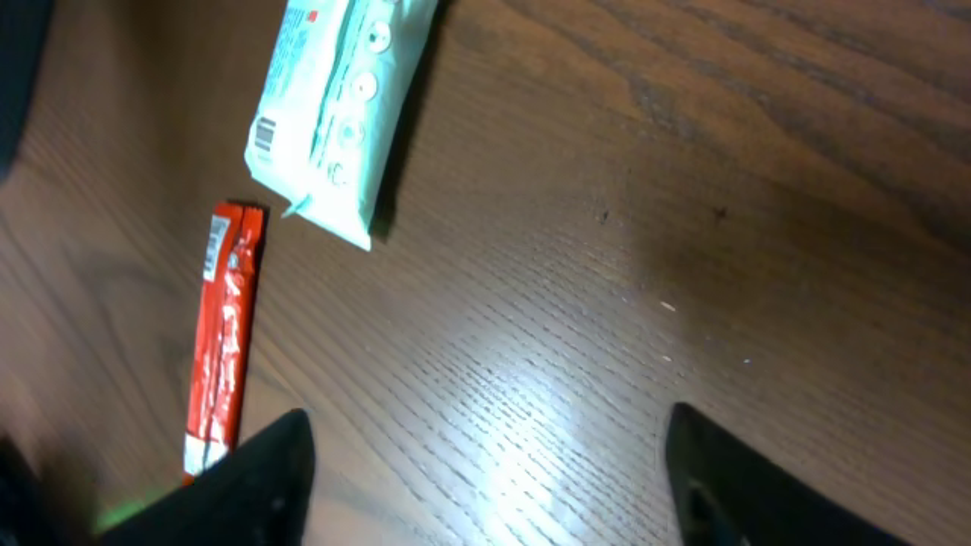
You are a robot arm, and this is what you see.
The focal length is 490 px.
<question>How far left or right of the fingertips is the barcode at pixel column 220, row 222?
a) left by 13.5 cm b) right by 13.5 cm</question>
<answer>a)</answer>
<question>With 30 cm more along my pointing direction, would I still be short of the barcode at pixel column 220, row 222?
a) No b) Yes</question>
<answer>a)</answer>
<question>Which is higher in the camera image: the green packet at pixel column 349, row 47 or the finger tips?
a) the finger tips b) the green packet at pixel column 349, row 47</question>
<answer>b)</answer>
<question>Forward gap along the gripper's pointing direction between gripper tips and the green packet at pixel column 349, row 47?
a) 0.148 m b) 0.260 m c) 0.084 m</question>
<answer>a)</answer>
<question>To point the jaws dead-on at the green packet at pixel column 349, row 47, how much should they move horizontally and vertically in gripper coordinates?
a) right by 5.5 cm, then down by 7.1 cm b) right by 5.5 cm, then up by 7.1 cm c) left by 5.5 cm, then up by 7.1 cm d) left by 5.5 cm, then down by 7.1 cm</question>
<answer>c)</answer>
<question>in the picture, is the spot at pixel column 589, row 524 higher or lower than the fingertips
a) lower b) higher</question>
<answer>a)</answer>
